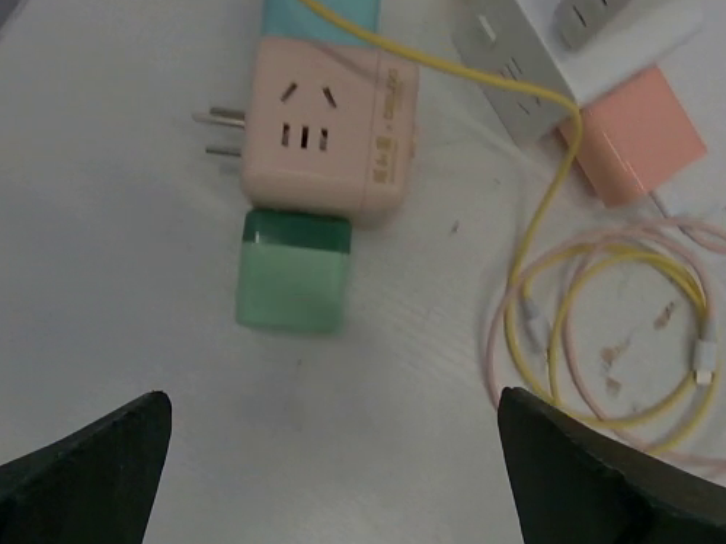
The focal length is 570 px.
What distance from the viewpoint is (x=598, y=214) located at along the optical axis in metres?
0.258

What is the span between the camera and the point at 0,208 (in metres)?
0.237

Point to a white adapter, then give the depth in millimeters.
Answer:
(576, 26), 181 millimeters

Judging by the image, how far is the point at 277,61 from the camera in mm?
194

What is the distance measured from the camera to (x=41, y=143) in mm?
240

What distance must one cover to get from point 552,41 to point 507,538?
0.205 metres

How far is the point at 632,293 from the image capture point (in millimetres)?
258

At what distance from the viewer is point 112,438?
4.44 inches

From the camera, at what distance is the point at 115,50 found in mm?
245

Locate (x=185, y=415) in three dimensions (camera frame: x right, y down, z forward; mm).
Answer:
(-76, 61, 239)

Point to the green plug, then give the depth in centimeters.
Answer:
(293, 264), 21.2 centimeters

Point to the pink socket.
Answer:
(326, 127)

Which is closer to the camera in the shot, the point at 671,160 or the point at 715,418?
the point at 671,160

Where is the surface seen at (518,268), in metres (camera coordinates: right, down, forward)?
(0.070, -0.001, 0.254)

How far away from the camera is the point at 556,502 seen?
105 millimetres

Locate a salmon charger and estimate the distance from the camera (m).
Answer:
(637, 133), 0.224 m

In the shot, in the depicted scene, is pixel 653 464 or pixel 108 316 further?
pixel 108 316

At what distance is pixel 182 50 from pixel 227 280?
3.94 inches

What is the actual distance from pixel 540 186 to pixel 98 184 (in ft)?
0.631

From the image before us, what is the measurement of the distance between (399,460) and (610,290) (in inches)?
4.84
